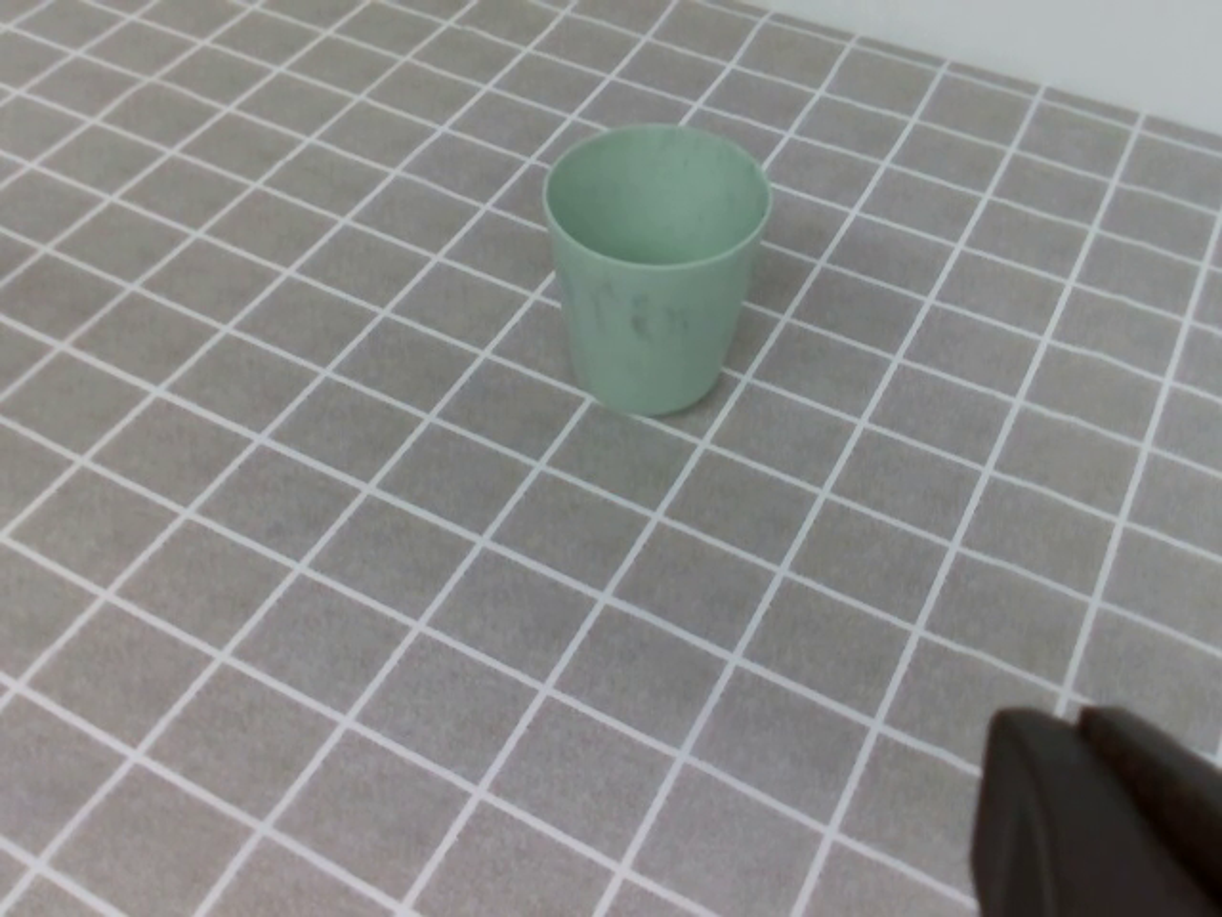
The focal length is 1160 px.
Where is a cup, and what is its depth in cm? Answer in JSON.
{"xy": [653, 268], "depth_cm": 37.7}
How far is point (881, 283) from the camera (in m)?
0.51
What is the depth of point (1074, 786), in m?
0.10
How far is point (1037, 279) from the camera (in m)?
0.52
